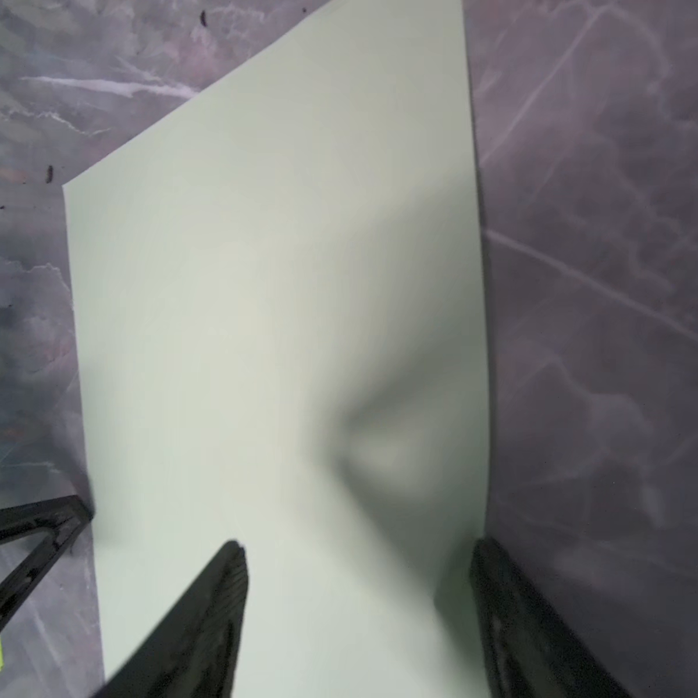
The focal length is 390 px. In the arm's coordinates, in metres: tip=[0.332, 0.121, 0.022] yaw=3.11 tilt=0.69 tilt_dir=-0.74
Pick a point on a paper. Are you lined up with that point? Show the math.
Paper: pixel (274, 302)
Going straight down, the gripper lands at: (382, 533)
Error right in the image ≈ -0.037 m
Error up in the image ≈ 0.061 m
Image right, in the arm's axes = (cos(yaw), sin(yaw)) = (cos(3.11), sin(3.11)) = (-1.000, 0.032)
Image up, in the arm's axes = (-sin(yaw), cos(yaw)) = (-0.032, -1.000)
Move = error right · image right + error up · image up = -0.037 · (-1.000, 0.032) + 0.061 · (-0.032, -1.000) = (0.035, -0.062) m
Goal = tip + move = (0.332, 0.121) + (0.035, -0.062) = (0.367, 0.059) m
Distance to move = √(0.035² + (-0.062)²) = 0.071 m
Lined up (within 0.02 m)? 0.071 ≥ 0.02, so no
